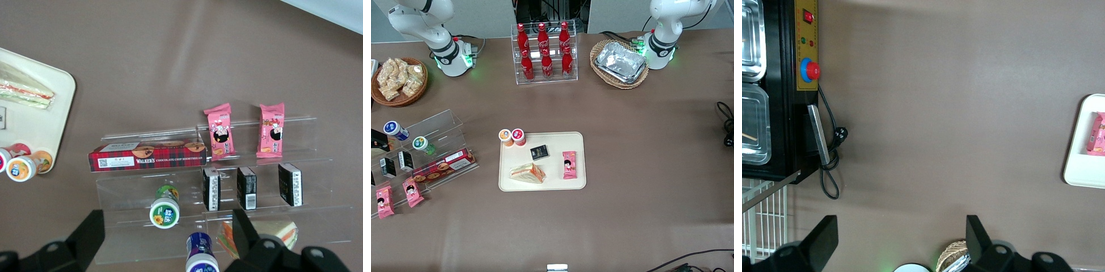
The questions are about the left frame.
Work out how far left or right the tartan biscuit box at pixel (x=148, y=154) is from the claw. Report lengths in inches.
From here, 2.5 inches to the left.
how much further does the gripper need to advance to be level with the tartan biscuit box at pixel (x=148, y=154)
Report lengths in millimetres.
286 millimetres from the fingertips.
